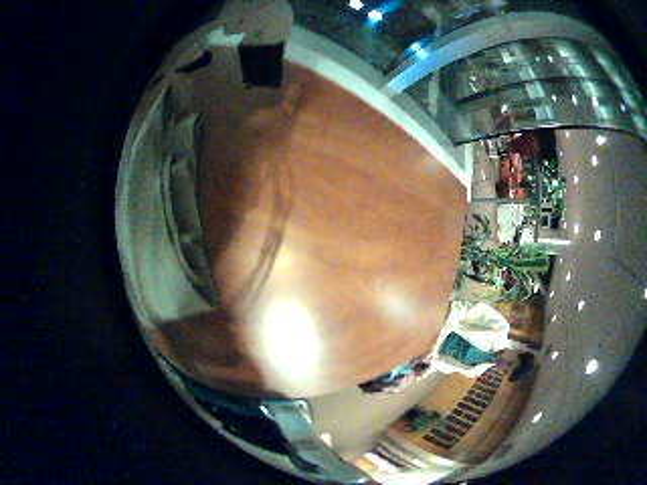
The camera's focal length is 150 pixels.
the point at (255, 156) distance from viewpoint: 0.145m
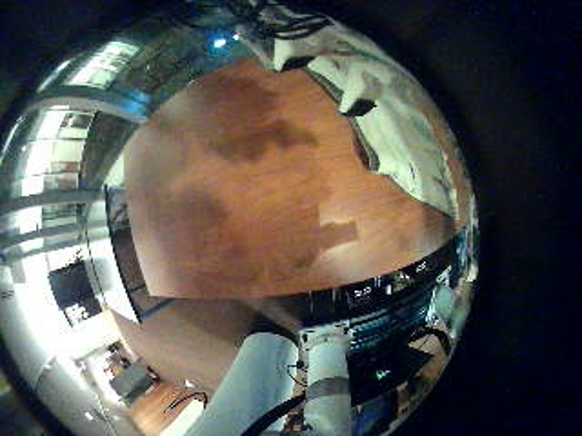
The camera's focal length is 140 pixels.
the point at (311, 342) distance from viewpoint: 0.262m
